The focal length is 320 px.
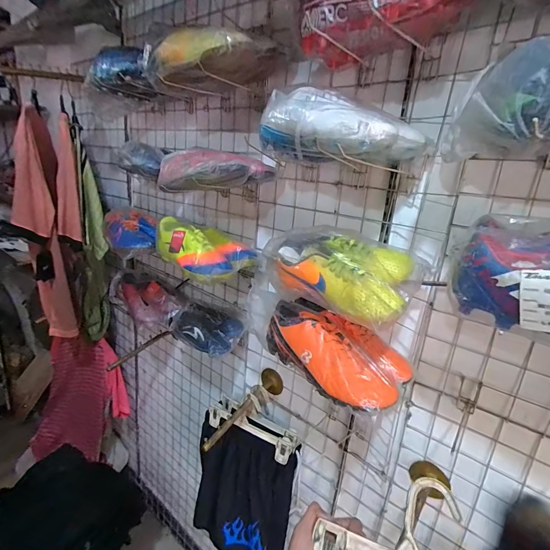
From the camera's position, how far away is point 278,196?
750 mm

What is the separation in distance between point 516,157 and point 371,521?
798mm

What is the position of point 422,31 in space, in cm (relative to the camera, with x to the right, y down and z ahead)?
(23.8, -39.3, 50.9)

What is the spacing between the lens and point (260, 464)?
0.841m

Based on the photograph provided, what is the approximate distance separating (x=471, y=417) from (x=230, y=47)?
75.5 centimetres

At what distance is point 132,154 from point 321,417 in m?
0.848

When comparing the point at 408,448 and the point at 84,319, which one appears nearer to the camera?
the point at 408,448

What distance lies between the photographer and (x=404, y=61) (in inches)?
21.14

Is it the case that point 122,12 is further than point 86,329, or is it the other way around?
point 86,329

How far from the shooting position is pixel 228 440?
35.25 inches

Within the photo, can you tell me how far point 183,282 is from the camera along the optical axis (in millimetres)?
1045

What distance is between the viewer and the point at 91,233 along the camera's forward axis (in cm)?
102.4

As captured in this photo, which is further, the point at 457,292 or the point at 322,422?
the point at 322,422

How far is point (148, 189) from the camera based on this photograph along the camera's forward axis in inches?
43.27

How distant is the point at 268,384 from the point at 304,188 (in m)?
0.529

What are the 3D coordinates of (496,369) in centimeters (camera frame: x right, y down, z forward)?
(37.2, 15.9, 53.0)

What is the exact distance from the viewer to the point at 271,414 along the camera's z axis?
0.892 m

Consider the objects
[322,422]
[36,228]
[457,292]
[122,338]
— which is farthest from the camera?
[122,338]

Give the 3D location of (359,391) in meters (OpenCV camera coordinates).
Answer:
(0.124, 0.171, 0.464)

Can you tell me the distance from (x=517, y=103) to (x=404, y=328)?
0.404 m

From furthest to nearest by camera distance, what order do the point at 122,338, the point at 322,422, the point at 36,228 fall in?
1. the point at 122,338
2. the point at 36,228
3. the point at 322,422

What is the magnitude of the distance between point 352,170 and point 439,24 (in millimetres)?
242

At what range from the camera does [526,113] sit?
1.077 feet
